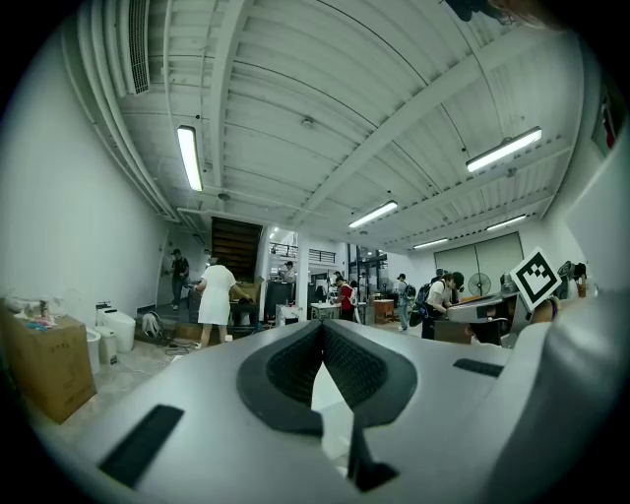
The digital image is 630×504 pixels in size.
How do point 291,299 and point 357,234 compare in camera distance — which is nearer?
point 291,299

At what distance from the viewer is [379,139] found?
1332mm

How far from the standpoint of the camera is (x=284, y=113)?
120.6cm

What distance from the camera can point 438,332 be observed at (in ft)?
4.45

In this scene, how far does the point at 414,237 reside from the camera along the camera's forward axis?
4438mm

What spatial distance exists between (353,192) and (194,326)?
382.6 cm

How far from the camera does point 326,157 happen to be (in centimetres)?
181.0

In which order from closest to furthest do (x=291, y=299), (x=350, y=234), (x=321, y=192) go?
(x=321, y=192), (x=291, y=299), (x=350, y=234)

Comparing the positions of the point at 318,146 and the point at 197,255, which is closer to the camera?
the point at 318,146

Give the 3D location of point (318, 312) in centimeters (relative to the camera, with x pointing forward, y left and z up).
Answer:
(338.5, -4.7, -148.6)

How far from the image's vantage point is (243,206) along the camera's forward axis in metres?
2.99

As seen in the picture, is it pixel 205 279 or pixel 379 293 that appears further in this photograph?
pixel 379 293

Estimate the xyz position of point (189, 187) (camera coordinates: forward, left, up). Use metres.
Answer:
(2.165, 2.374, 1.176)

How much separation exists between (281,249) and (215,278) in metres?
2.34

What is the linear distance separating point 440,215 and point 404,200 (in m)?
1.35

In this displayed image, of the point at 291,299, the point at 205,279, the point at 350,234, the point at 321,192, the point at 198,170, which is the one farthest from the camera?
the point at 350,234

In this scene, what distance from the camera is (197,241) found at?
3.73 meters

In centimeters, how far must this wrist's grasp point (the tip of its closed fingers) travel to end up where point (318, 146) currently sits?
203.5

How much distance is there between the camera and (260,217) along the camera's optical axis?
10.889ft

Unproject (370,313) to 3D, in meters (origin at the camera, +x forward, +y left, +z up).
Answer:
(4.282, -1.685, -1.975)

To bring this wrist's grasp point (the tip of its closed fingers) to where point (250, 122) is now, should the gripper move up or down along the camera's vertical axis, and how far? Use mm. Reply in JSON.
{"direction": "up", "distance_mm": 1463}

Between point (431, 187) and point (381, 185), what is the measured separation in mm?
957

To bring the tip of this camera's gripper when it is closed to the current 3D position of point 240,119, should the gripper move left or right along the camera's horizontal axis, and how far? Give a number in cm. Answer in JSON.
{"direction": "left", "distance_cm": 83.0}

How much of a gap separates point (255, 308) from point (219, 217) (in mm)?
2138

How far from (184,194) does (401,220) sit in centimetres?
491.8

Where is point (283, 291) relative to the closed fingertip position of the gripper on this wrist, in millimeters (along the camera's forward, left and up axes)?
(3200, 777, -906)

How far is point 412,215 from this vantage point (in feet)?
10.19
